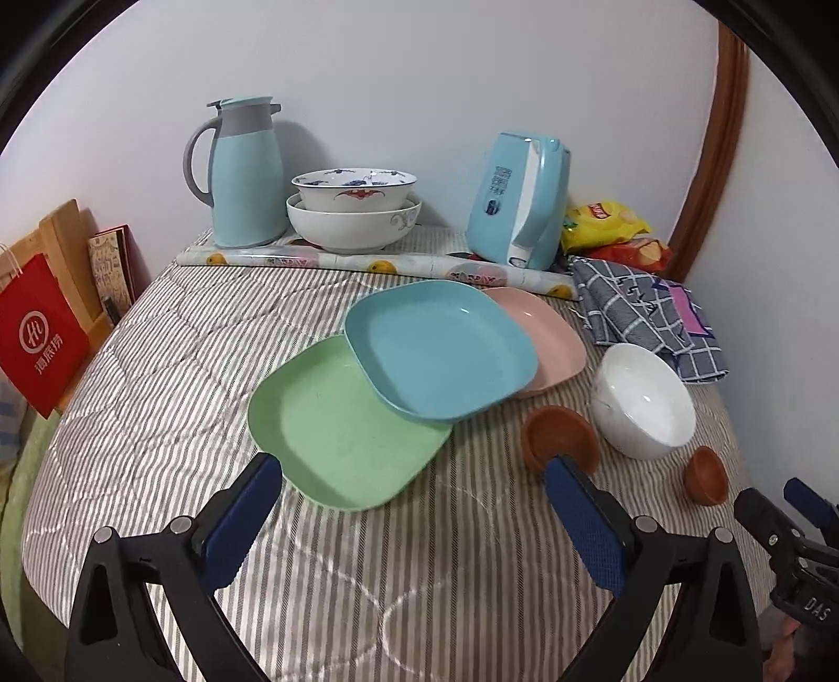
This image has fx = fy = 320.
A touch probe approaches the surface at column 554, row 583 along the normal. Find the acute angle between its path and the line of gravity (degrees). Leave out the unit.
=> 0
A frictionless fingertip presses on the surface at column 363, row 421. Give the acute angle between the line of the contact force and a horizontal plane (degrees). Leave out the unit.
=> 84
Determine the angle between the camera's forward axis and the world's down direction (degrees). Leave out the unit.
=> 47
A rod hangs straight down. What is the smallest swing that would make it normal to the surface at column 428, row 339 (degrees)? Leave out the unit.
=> 7
